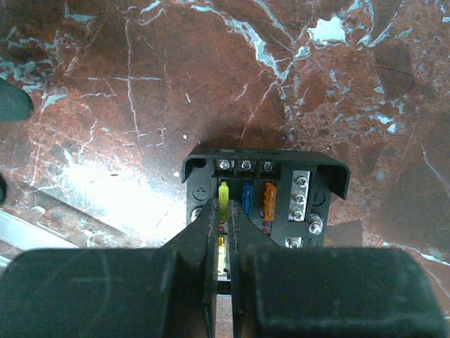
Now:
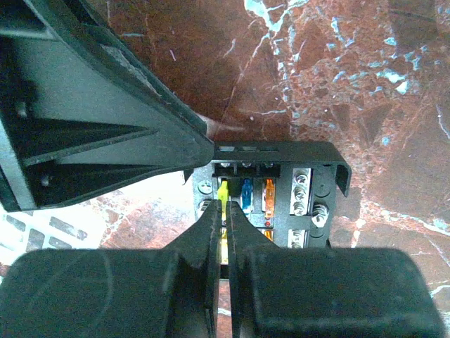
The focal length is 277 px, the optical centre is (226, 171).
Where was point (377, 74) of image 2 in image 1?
[371, 117]
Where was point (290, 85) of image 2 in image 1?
[296, 126]
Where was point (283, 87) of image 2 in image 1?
[289, 127]
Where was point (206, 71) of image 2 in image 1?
[219, 112]
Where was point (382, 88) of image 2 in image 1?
[375, 128]
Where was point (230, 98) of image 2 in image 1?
[240, 137]
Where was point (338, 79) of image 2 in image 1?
[338, 121]
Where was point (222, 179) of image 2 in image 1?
moved
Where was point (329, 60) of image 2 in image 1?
[329, 104]
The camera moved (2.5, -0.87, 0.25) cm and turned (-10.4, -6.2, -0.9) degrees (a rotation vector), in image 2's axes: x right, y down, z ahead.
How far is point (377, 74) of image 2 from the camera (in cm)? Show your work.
In image 1: (371, 117)
Lens distortion: small
Corrected for the turn = (371, 117) rotated by (10.4, 6.2, 0.9) degrees = (423, 59)
Disparity in x = 423 - 377 = 46 px
Pixels from centre = 423 - 226 = 197 px
Depth = (focal length * move right - pixels from centre * move ahead) / disparity = (277 * 2.5 - 197 * 0.25) / 46 = (692.5 - 49.25) / 46 = 643.25 / 46 = 14.0 cm
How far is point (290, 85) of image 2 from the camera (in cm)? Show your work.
In image 1: (296, 126)
Lens distortion: small
Corrected for the turn = (296, 126) rotated by (10.4, 6.2, 0.9) degrees = (334, 71)
Disparity in x = 334 - 290 = 44 px
Pixels from centre = 334 - 226 = 108 px
Depth = (focal length * move right - pixels from centre * move ahead) / disparity = (277 * 2.5 - 108 * 0.25) / 44 = (692.5 - 27) / 44 = 665.5 / 44 = 15.1 cm
